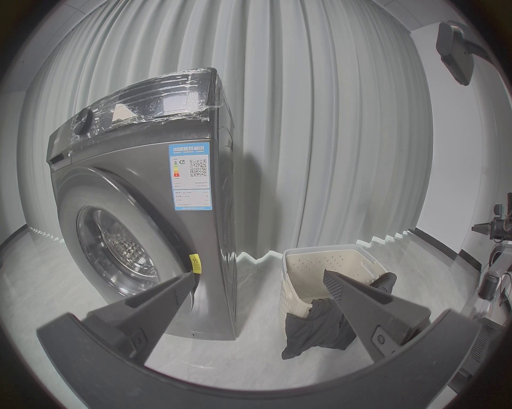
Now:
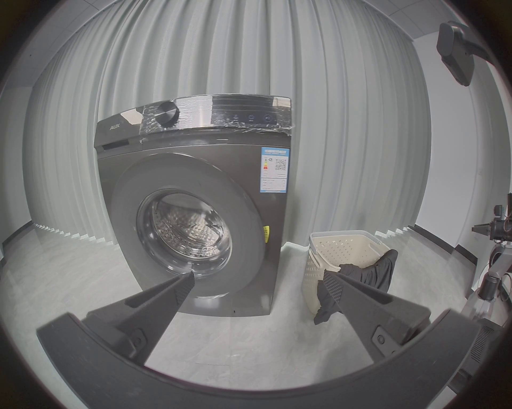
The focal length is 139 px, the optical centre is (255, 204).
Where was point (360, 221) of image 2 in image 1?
[355, 226]
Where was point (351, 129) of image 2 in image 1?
[343, 122]
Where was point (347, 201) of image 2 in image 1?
[339, 206]
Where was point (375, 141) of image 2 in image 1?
[371, 136]
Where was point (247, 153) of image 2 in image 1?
[151, 156]
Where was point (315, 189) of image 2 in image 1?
[298, 192]
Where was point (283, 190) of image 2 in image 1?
[207, 206]
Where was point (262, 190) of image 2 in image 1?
[177, 207]
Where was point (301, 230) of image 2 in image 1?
[285, 238]
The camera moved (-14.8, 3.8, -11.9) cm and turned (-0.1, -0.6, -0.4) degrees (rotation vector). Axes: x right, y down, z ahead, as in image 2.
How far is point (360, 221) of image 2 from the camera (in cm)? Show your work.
Match in image 1: (355, 226)
Lens distortion: too large to triangulate
Depth by eye ~ 107.9 cm
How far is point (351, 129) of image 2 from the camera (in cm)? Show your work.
Match in image 1: (343, 122)
Lens distortion: too large to triangulate
Depth by eye ~ 84.8 cm
